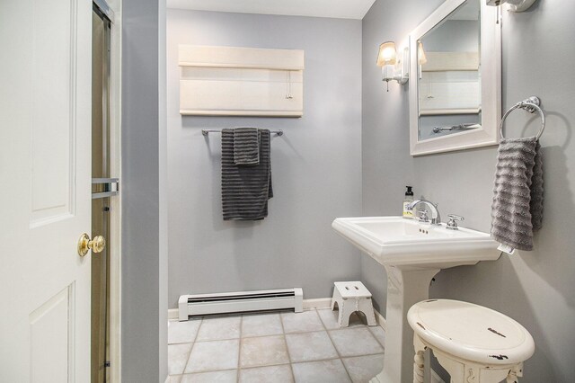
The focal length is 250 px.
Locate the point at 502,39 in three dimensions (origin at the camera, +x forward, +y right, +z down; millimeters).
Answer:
(1010, 865, -612)

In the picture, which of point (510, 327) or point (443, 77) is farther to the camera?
point (443, 77)

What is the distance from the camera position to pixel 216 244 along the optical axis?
2160 mm

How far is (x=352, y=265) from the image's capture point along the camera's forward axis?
2.31 m

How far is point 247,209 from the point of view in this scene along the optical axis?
209 cm

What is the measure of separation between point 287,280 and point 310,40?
2.13m

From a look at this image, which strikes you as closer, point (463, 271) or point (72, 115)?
point (72, 115)

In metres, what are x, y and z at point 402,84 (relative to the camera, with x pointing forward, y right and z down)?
(1.69, 0.77, -0.72)

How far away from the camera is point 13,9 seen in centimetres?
53

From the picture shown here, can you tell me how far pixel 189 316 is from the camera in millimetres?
2062

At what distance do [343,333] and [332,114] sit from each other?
179cm

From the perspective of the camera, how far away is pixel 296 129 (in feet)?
7.29

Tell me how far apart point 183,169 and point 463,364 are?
2.08 meters

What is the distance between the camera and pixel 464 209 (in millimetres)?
1205

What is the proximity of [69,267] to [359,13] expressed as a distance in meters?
2.60

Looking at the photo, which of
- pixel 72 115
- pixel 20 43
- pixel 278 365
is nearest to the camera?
pixel 20 43

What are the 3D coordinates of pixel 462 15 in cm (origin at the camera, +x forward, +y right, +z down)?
(120, 83, -84)

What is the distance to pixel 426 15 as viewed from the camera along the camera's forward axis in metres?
1.45

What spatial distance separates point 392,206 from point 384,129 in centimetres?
59

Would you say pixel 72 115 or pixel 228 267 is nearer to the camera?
pixel 72 115

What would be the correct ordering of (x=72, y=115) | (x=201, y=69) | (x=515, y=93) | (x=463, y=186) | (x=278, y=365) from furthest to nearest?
(x=201, y=69) > (x=278, y=365) > (x=463, y=186) > (x=515, y=93) > (x=72, y=115)

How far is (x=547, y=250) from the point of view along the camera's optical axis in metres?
0.85

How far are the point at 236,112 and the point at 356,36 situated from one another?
1283 mm
